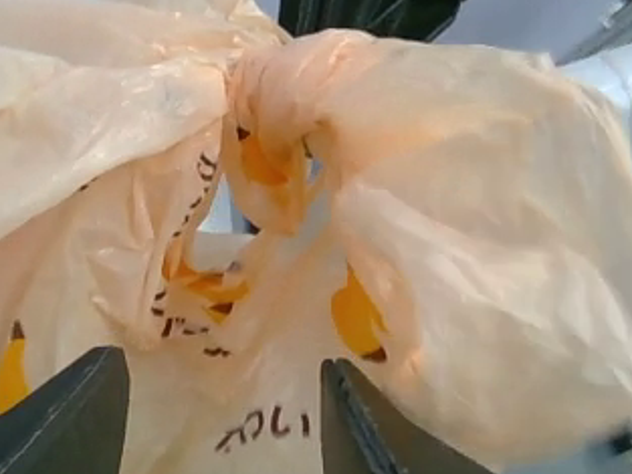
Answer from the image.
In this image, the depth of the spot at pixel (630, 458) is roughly 0.830 meters.
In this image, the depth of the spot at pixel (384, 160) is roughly 0.147 meters.
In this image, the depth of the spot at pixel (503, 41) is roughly 0.742 meters.
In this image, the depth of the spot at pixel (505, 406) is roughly 0.123 meters.
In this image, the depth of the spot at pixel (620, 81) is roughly 0.422 meters.
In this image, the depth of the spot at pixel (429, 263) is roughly 0.130 meters.
